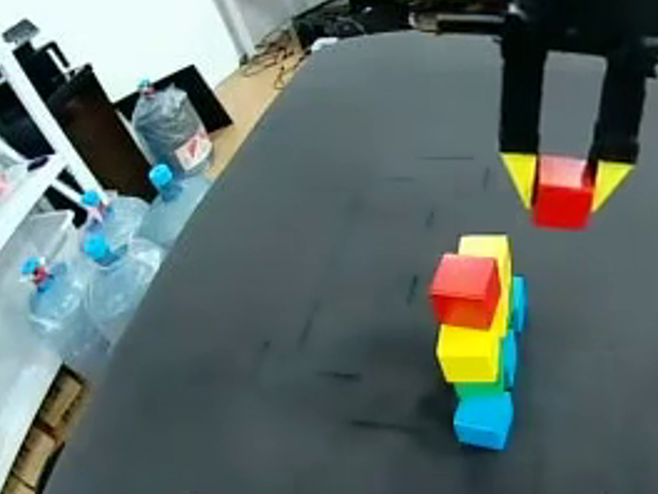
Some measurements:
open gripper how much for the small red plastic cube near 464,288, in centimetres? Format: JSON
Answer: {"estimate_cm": 3.6}
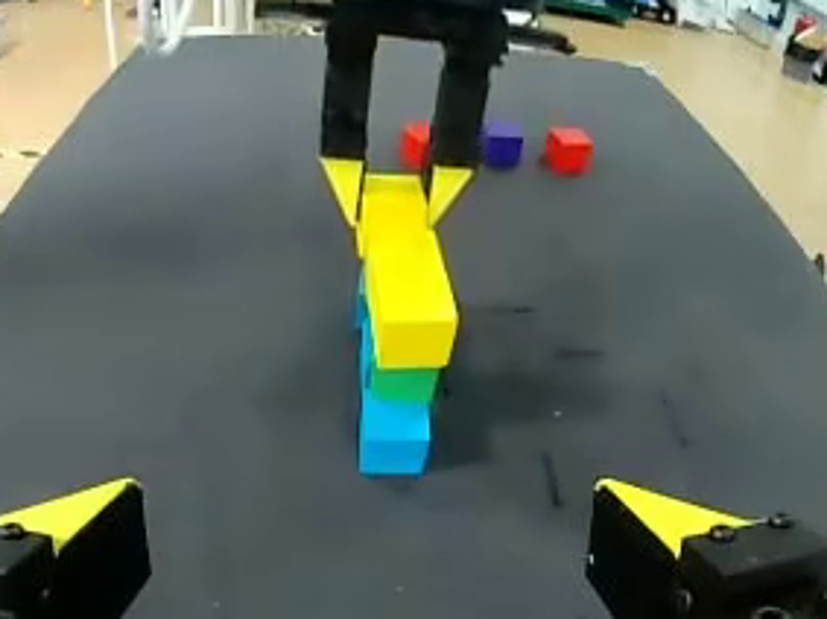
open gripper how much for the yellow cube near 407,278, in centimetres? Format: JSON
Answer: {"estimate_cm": 3.5}
